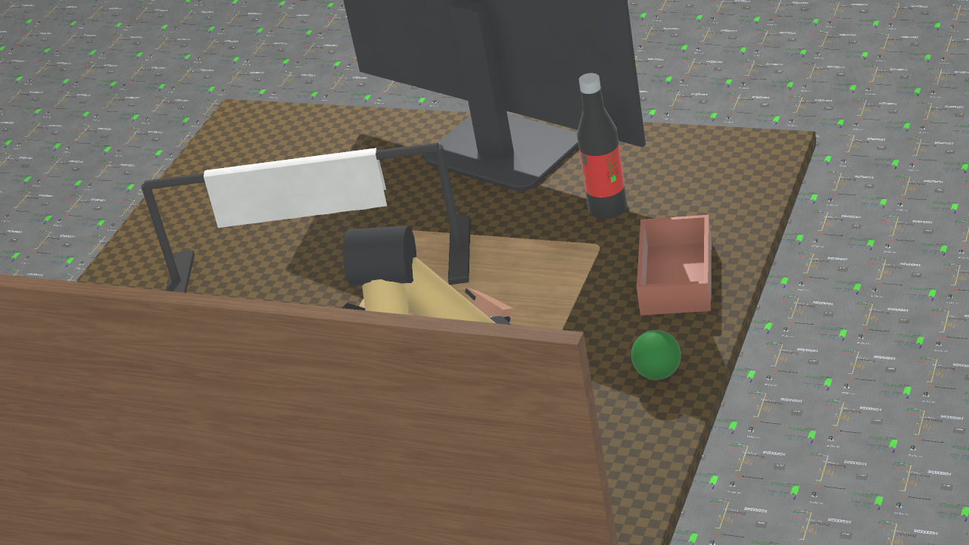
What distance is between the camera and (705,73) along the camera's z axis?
4.708 meters

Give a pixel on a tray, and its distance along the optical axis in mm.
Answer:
(674,265), 2684 mm

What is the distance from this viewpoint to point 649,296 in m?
2.587

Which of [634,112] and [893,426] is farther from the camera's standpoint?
[893,426]

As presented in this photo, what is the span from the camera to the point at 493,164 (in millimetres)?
2960

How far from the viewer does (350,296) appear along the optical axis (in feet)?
9.037

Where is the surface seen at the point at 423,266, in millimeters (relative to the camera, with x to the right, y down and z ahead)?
(-73, -7, 2218)

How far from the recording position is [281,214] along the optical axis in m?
2.743

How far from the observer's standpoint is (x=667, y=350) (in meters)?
2.452

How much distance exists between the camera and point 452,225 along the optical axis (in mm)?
2759

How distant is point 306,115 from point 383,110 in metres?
0.137

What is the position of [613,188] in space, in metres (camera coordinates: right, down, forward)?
(0.194, -0.126, 2.779)

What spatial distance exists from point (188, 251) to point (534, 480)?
1.075 metres

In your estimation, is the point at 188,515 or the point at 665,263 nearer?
the point at 188,515

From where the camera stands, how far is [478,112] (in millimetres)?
2941

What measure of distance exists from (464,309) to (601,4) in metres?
0.633

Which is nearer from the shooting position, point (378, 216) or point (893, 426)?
point (378, 216)

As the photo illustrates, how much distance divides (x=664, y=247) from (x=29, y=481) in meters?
0.976

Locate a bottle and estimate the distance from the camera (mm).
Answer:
(599,154), 2739 mm
